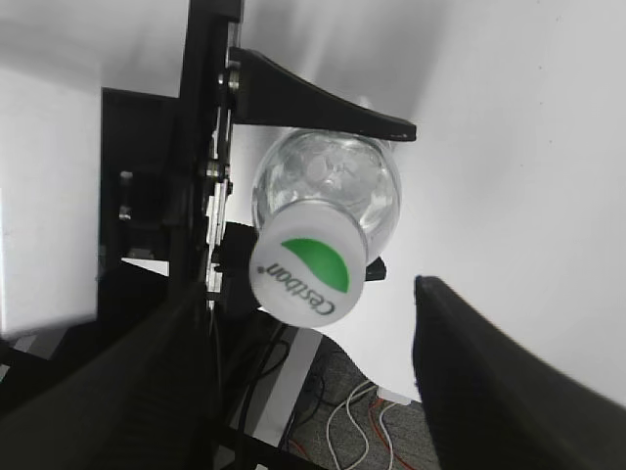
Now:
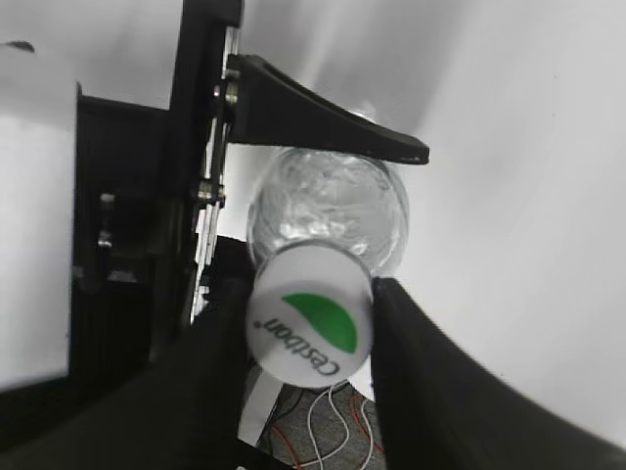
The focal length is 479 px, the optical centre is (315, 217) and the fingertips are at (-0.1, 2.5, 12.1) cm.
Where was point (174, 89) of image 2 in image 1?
[182, 80]
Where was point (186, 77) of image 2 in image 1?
[192, 67]
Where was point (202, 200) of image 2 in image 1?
[211, 177]
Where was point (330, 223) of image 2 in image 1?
[326, 190]
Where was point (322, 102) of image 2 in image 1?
[316, 87]
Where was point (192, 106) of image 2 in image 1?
[198, 93]
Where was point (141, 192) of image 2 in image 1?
[156, 168]
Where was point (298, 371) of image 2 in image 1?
[298, 312]
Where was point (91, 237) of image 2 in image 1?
[112, 214]
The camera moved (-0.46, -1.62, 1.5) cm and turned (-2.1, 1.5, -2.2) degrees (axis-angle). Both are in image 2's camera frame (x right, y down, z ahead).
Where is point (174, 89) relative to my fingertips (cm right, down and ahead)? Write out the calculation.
Match in image 1: (182, 80)
Lens distortion: small
Without the rotation = (182, 80) rotated by (2.1, -1.5, 2.2) degrees = (173, 54)
Parallax in y = 54 − 89 = -35 px
Pixels from centre = 54 − 217 = -163 px
Depth = (focal length × move down − pixels from centre × move ahead) / parallax = (479 × (-1.62) − (-163) × 1.5) / (-35) = (-775.98 − (-244.5)) / (-35) = -531.48 / (-35) = 15.2 cm
Right of the camera = (x − centre x) × depth / focal length = (174 − 315) × 15.2 / 479 = -4.5 cm
Down from the camera = (y − centre y) × depth / focal length = (89 − 217) × 15.2 / 479 = -4.1 cm
From the fingertips = (right, down, depth) − fingertips = (-4.5, -4.1, 15.2) − (-0.1, 2.5, 12.1) = (-4.4, -6.6, 3.1) cm
Between the fingers? no
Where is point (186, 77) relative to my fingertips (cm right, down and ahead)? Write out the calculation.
Match in image 1: (192, 67)
Lens distortion: small
Without the rotation = (192, 67) rotated by (2.1, -1.5, 2.2) degrees = (183, 41)
Parallax in y = 41 − 77 = -36 px
Pixels from centre = 41 − 217 = -176 px
Depth = (focal length × move down − pixels from centre × move ahead) / parallax = (479 × (-1.62) − (-176) × 1.5) / (-36) = (-775.98 − (-264)) / (-36) = -511.98 / (-36) = 14.2 cm
Right of the camera = (x − centre x) × depth / focal length = (186 − 315) × 14.2 / 479 = -3.8 cm
Down from the camera = (y − centre y) × depth / focal length = (77 − 217) × 14.2 / 479 = -4.2 cm
From the fingertips = (right, down, depth) − fingertips = (-3.8, -4.2, 14.2) − (-0.1, 2.5, 12.1) = (-3.7, -6.7, 2.1) cm
Between the fingers? no
